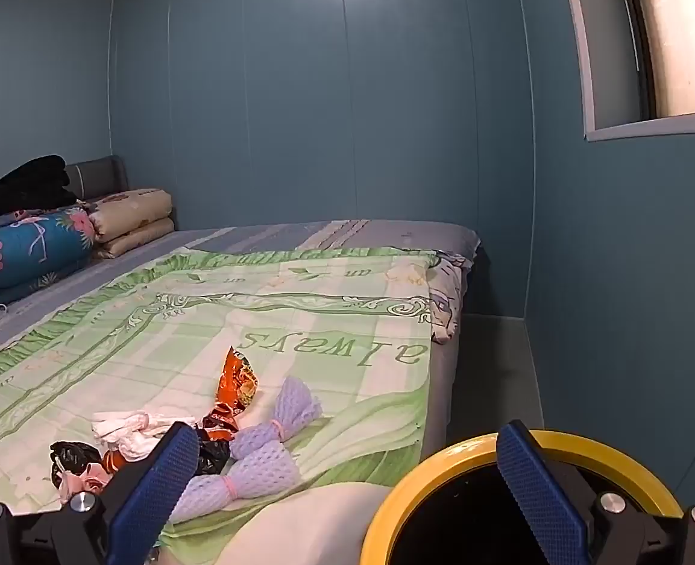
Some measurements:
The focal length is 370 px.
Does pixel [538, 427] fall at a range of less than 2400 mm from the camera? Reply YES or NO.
YES

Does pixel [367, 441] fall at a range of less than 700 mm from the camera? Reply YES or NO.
YES

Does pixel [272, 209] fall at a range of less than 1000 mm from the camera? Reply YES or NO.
NO

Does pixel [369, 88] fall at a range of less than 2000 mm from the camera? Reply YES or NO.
YES

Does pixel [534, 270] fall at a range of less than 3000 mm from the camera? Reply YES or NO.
YES

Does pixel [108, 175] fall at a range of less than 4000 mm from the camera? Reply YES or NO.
YES

